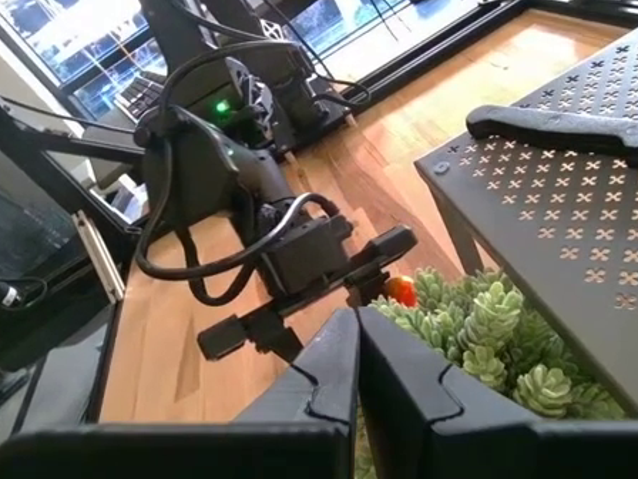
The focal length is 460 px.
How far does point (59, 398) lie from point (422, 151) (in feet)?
7.49

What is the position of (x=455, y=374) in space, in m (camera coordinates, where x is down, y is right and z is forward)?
(0.021, 0.021, 0.071)

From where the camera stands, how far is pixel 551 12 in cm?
63.4

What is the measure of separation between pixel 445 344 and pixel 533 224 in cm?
7.1

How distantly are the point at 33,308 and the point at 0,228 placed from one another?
3.902ft

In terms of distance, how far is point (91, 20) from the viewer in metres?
3.20

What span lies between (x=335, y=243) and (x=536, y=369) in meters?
0.16

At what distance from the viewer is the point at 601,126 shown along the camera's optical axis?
22.0cm

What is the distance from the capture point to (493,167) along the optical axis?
255 millimetres

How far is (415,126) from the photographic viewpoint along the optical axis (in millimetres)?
602

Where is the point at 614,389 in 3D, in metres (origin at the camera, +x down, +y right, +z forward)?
(0.050, 0.097, 0.151)

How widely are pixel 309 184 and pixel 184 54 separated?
0.935 feet

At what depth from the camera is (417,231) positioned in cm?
45.7

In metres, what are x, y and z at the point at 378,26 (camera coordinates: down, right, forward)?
(-1.546, 0.429, 3.363)

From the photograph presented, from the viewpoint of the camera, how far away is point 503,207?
0.755 feet

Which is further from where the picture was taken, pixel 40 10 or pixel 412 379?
pixel 40 10

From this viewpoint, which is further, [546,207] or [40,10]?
[40,10]

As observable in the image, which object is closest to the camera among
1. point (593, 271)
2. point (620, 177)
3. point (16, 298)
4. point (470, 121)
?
point (593, 271)

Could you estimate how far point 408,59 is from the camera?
743mm

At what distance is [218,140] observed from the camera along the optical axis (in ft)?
0.97

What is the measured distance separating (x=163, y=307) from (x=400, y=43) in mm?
581

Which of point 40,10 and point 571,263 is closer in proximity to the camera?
point 571,263

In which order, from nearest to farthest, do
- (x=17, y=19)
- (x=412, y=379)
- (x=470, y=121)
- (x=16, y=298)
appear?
1. (x=412, y=379)
2. (x=470, y=121)
3. (x=16, y=298)
4. (x=17, y=19)
